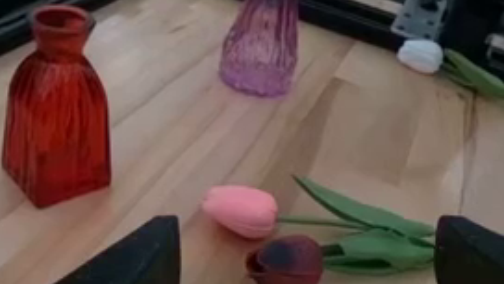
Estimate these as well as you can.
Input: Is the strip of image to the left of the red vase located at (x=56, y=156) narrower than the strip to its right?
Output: yes
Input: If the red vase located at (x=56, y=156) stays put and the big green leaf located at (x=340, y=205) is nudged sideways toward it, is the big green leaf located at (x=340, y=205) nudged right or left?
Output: left
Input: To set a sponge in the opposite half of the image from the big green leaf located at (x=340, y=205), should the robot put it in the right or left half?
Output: left
